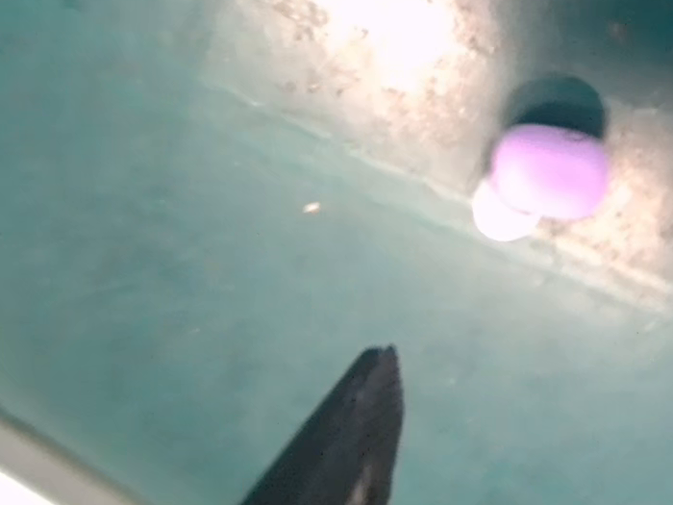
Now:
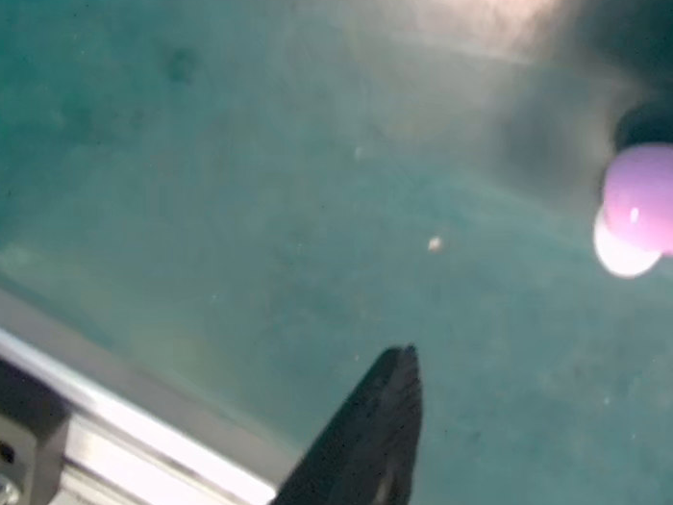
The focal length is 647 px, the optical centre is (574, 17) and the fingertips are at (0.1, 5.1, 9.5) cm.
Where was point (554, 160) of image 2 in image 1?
[445, 133]
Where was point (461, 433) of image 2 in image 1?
[291, 421]
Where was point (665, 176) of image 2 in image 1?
[549, 151]
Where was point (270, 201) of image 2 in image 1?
[138, 150]
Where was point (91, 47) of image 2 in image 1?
out of view
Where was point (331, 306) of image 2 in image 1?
[177, 272]
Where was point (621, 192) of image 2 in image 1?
[512, 165]
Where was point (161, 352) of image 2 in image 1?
out of view
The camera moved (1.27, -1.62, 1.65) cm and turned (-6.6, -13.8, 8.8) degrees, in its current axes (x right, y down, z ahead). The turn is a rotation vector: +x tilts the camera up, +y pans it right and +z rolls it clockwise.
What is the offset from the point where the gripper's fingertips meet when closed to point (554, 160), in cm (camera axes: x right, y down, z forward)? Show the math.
Match in image 1: (445, 133)
Lens distortion: small
With the camera's turn undone = (445, 133) rotated by (6.6, 13.8, -8.8) degrees = (616, 62)
Shift in y = 62 - 160 = -98 px
Pixels from centre = 62 - 17 = 45 px
Depth = (focal length * move down - pixels from centre * move ahead) / shift = (647 * (-1.62) - 45 * 1.65) / (-98) = (-1048.14 - 74.25) / (-98) = -1122.39 / (-98) = 11.5 cm
Right of the camera ~ -0.4 cm
Down from the camera ~ 2.3 cm
From the fingertips = (right, down, depth) - fingertips = (-0.4, 2.3, 11.5) - (0.1, 5.1, 9.5) = (-0.5, -2.8, 2.0) cm
Between the fingers? no
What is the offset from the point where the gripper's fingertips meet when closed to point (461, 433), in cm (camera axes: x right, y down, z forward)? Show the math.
Match in image 1: (291, 421)
Lens distortion: small
With the camera's turn undone = (291, 421) rotated by (6.6, 13.8, -8.8) degrees = (523, 327)
Shift in y = 327 - 433 = -106 px
Pixels from centre = 327 - 17 = 310 px
Depth = (focal length * move down - pixels from centre * move ahead) / shift = (647 * (-1.62) - 310 * 1.65) / (-106) = (-1048.14 - 511.5) / (-106) = -1559.64 / (-106) = 14.7 cm
Right of the camera ~ -2.6 cm
Down from the camera ~ 8.8 cm
From the fingertips = (right, down, depth) - fingertips = (-2.6, 8.8, 14.7) - (0.1, 5.1, 9.5) = (-2.7, 3.7, 5.2) cm
Between the fingers? no
